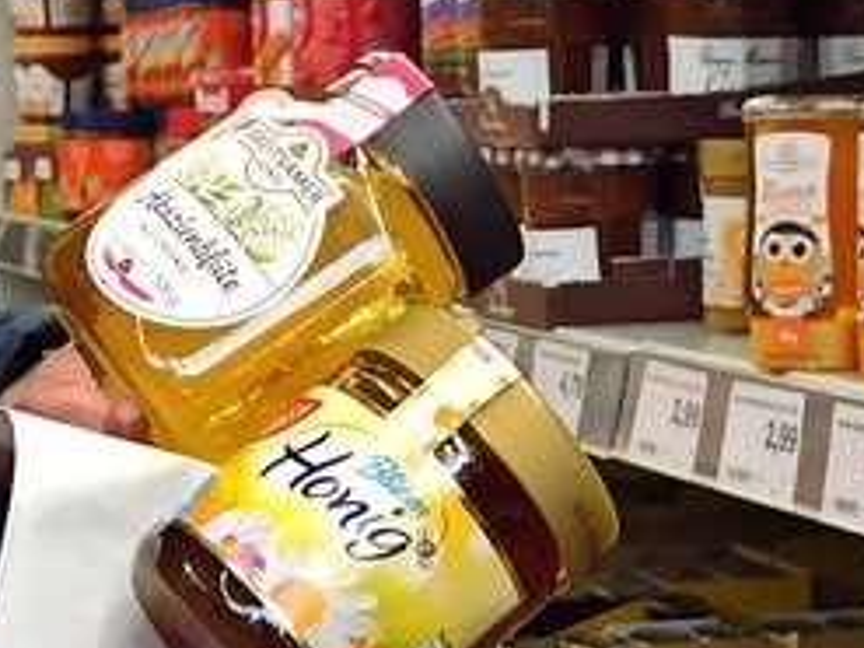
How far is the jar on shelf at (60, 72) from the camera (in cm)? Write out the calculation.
Endpoints: (52, 33), (52, 121)
Real size ~ 12.9 cm
Apparent size = 121 - 33 = 88 px
Focal length ~ 2730 px
Depth = focal length * real size / apparent size = 2730 * 12.9 / 88 = 400.2 cm
